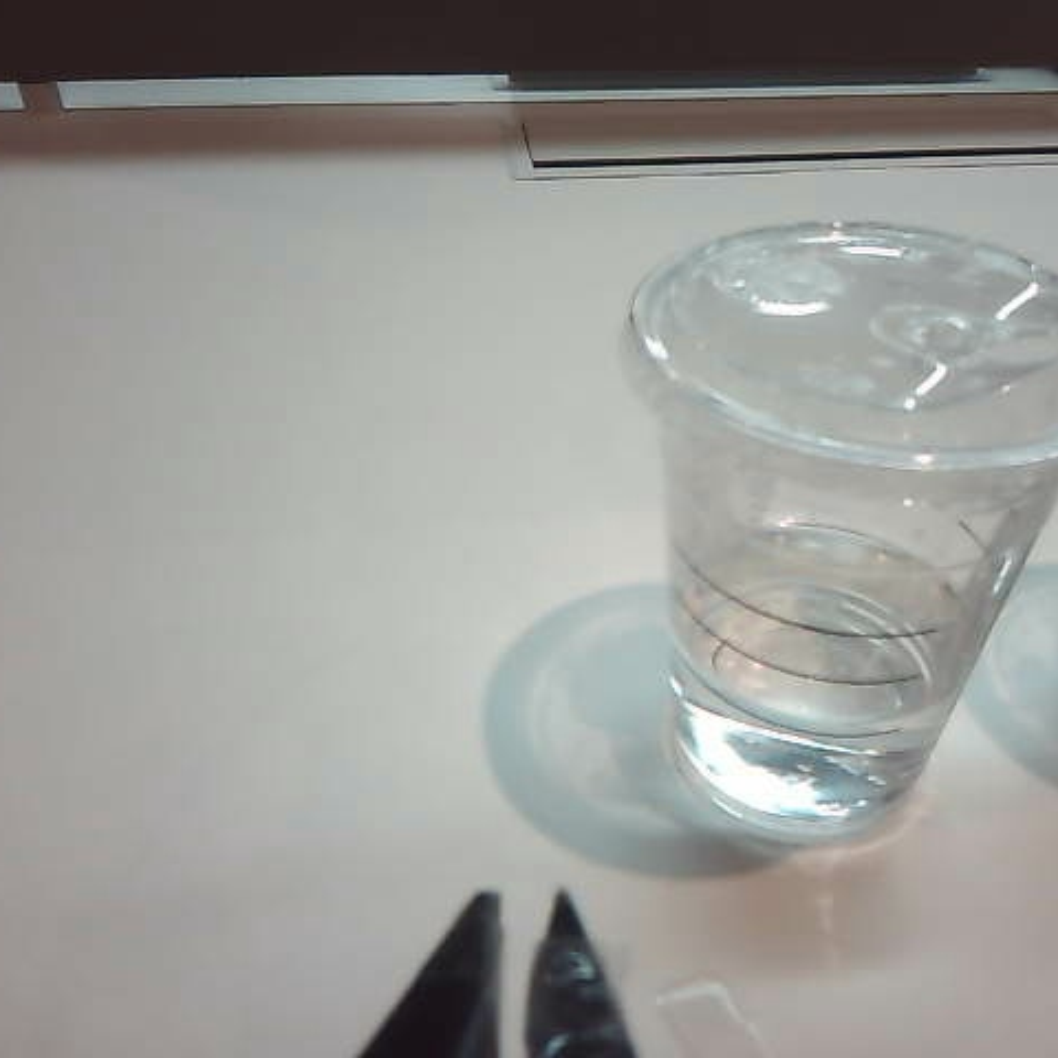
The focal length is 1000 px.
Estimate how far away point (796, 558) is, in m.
0.187
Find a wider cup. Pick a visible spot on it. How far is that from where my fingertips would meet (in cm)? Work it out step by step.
Where the fingertips would meet: pixel (524, 932), depth ~ 9.5 cm
Wider cup: pixel (869, 532), depth ~ 17.7 cm
Forward = object depth - fingertip depth = 17.7 - 9.5 = 8.2 cm
Right of the fingertips ~ 5.3 cm
Down from the fingertips ~ -3.8 cm
Straight-line distance = sqrt(forward**2 + right**2 + down**2) = sqrt(8.2**2 + 5.3**2 + (-3.8)**2) = 10.5 cm
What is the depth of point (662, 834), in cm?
24.8
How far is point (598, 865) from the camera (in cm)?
24.1
